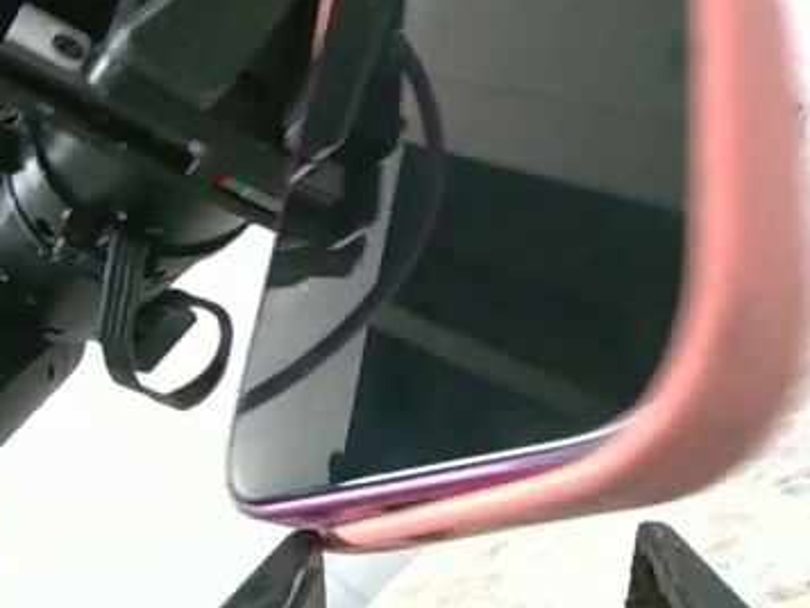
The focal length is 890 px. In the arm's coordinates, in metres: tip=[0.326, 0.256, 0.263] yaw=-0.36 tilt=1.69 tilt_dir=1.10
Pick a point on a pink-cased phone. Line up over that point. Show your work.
Pink-cased phone: at (713, 400)
Where the gripper would land: (481, 573)
Offset right in the image ≈ 0.035 m
Offset up in the image ≈ -0.030 m (measured in the arm's xy plane; from this camera angle, the point appears above the landing spot)
Image right, in the arm's axes = (cos(yaw), sin(yaw)) = (cos(-0.36), sin(-0.36)) = (0.936, -0.352)
Image up, in the arm's axes = (-sin(yaw), cos(yaw)) = (0.352, 0.936)
Move = offset right × image right + offset up × image up = 0.035 × (0.936, -0.352) + (-0.030) × (0.352, 0.936) = (0.022, -0.040) m
Target = tip + move = (0.326, 0.256) + (0.022, -0.040) = (0.348, 0.216) m
Distance to move = √(0.022² + (-0.040)²) = 0.046 m
Lined up before moving (within 0.02 m)? 0.046 ≥ 0.02, so no
